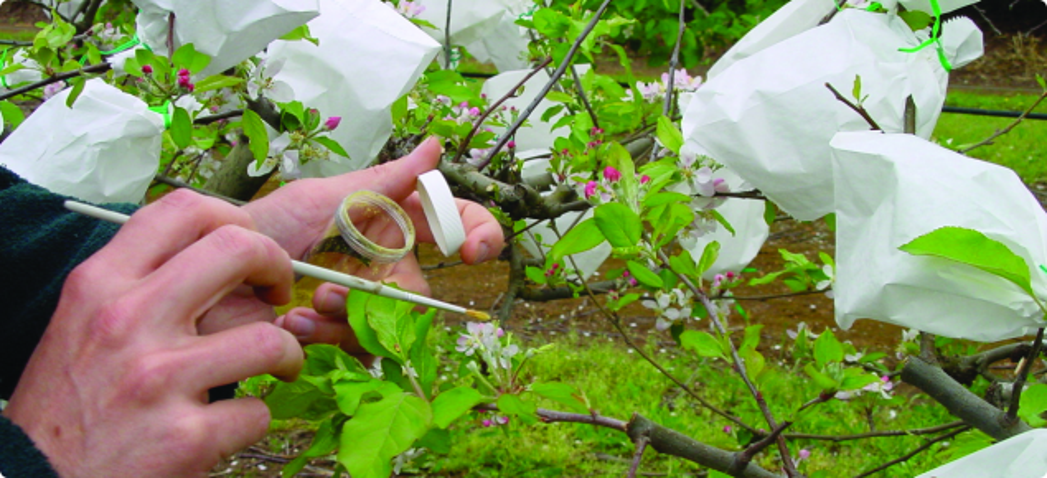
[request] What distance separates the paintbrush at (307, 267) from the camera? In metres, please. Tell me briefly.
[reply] The paintbrush at (307, 267) sits about 0.429 m away.
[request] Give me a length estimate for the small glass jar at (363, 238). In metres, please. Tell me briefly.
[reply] 0.059 m.
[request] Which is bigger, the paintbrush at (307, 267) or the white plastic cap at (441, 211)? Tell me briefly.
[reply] The paintbrush wins.
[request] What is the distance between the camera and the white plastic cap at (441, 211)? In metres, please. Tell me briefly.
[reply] I'd estimate 0.507 m.
